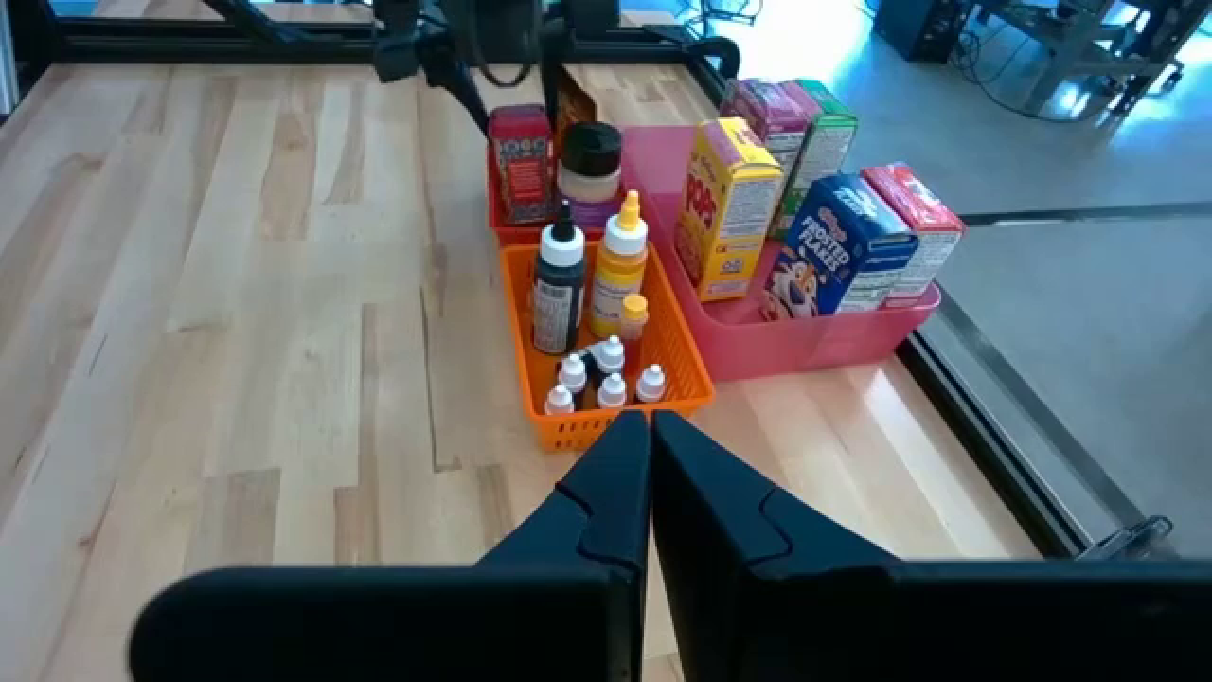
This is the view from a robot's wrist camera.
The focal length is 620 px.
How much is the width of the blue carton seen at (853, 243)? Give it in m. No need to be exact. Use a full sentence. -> In reality, the blue carton seen at (853, 243) is 0.08 m wide.
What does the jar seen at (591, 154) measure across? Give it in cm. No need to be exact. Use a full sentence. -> Width-wise, the jar seen at (591, 154) comes in at 5 cm.
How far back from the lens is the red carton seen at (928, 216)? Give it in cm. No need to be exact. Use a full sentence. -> From where the picture was taken, the red carton seen at (928, 216) is about 40 cm away.
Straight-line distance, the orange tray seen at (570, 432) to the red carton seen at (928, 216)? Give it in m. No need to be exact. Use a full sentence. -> The distance from the orange tray seen at (570, 432) to the red carton seen at (928, 216) is 0.27 m.
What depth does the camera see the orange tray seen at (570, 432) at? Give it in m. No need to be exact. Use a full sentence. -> The orange tray seen at (570, 432) lies at roughly 0.37 m from the camera.
